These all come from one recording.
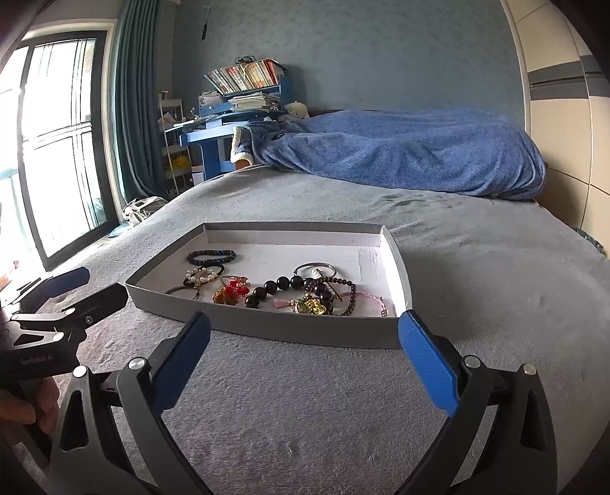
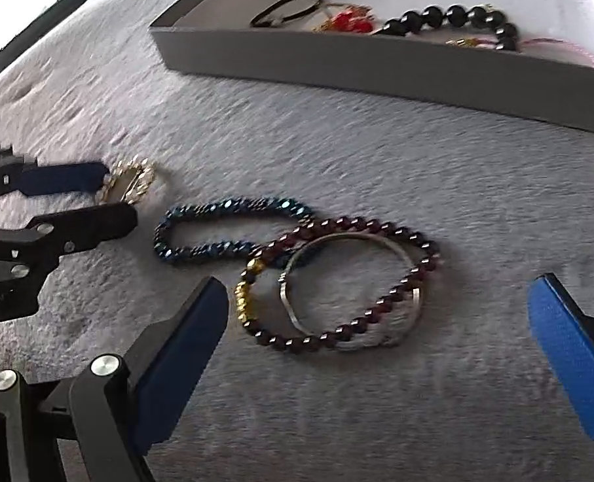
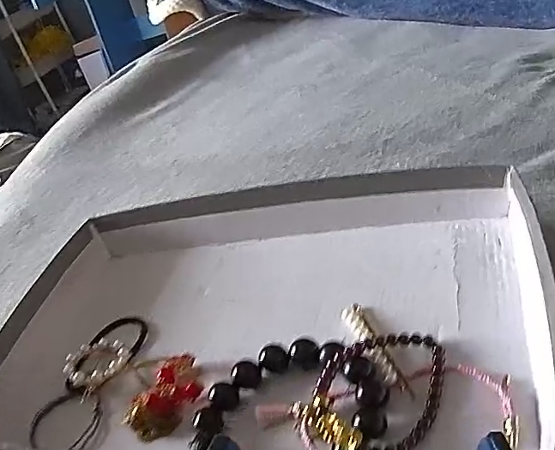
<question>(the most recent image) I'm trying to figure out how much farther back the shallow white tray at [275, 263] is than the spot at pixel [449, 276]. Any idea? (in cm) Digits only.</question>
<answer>5.4</answer>
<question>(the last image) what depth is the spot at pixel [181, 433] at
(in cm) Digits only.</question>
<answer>23.2</answer>
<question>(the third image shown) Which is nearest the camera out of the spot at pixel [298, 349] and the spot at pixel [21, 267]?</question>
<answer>spot at pixel [298, 349]</answer>
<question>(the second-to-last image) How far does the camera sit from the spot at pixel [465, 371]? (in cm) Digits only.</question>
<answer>11.7</answer>
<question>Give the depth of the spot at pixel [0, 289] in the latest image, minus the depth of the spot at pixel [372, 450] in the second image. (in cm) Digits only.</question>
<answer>29.4</answer>
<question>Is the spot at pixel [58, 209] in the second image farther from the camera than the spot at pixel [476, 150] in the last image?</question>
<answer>No</answer>
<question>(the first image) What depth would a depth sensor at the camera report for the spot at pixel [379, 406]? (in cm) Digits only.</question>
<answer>12.9</answer>
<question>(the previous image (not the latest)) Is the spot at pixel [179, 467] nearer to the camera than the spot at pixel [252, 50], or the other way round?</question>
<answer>spot at pixel [179, 467]</answer>
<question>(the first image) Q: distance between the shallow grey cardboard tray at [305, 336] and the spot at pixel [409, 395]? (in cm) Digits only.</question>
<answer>9.6</answer>
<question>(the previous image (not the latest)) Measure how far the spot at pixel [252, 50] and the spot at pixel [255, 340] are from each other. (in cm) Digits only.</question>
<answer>15.1</answer>
